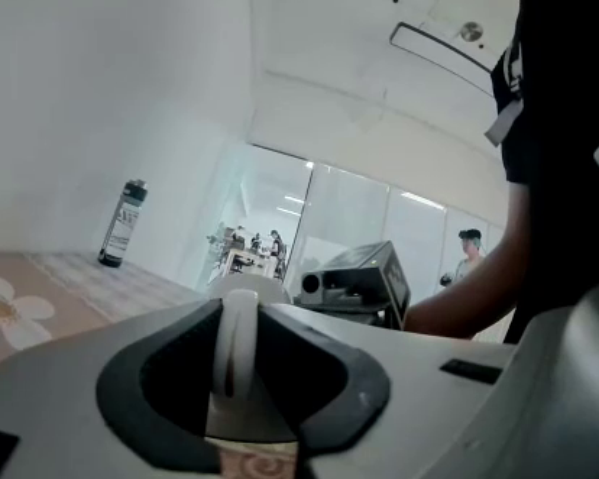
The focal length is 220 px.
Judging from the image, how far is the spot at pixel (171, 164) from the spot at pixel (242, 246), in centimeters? 224.7
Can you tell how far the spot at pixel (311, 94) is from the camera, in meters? 2.610
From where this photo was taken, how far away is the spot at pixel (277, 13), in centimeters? 149.3
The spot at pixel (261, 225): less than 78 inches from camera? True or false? false
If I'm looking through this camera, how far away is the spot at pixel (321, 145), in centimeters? 277.9
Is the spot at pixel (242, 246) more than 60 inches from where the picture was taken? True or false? true
